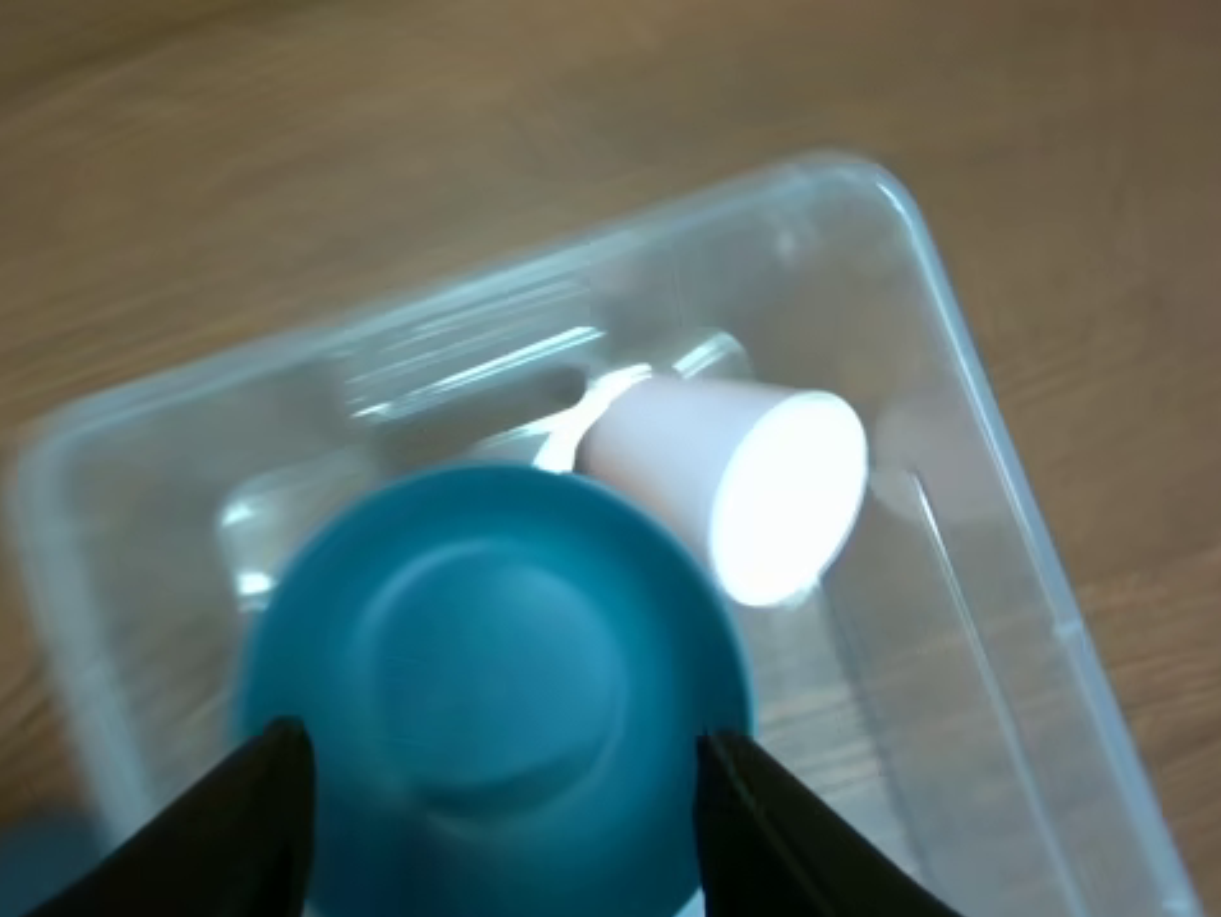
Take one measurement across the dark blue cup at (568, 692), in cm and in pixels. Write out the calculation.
Physical size ~ 16.9 cm
Edges: (238, 692), (749, 692)
Size in the image = 749 - 238 = 511 px
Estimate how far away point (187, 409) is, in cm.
24.5
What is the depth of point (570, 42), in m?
0.395
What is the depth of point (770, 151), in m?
0.393
